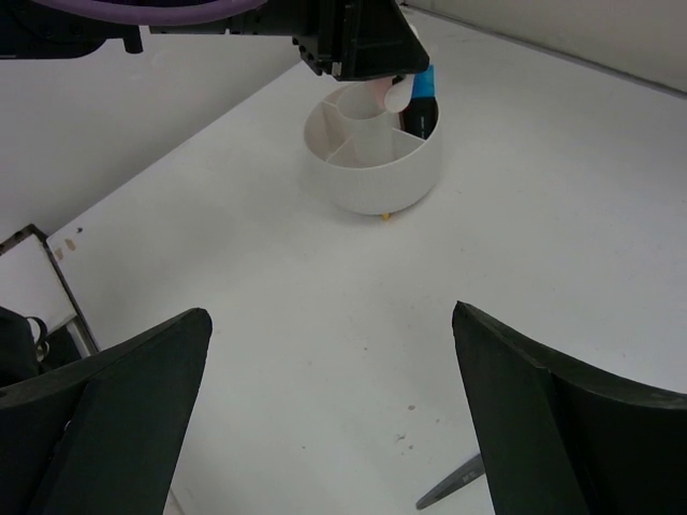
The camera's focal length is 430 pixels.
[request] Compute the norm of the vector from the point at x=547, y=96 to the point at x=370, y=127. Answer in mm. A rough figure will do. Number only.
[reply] 283
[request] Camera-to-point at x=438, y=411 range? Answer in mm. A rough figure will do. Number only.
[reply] 368
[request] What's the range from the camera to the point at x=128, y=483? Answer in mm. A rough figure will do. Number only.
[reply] 93
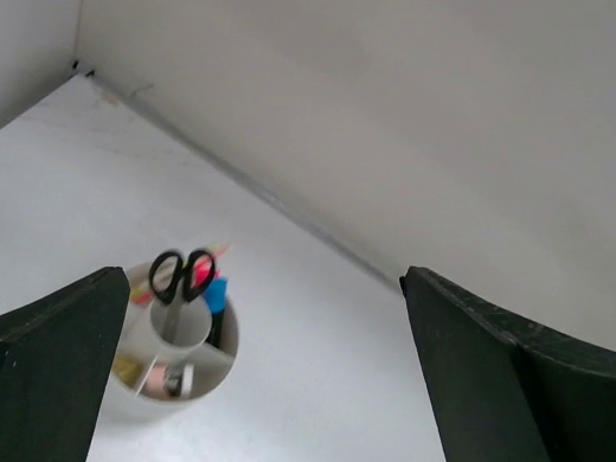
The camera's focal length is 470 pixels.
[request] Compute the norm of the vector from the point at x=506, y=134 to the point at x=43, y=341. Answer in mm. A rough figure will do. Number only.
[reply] 600
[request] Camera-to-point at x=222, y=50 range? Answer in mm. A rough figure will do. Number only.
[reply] 621
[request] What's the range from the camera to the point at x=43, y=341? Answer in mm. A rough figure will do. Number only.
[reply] 95
